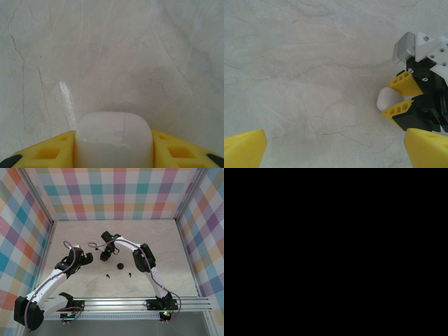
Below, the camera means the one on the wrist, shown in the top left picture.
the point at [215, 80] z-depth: 3.4 in.
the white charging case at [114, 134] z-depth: 2.8 in.
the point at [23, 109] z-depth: 4.8 in.
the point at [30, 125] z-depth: 4.7 in.
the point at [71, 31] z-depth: 4.3 in.
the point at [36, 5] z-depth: 4.7 in.
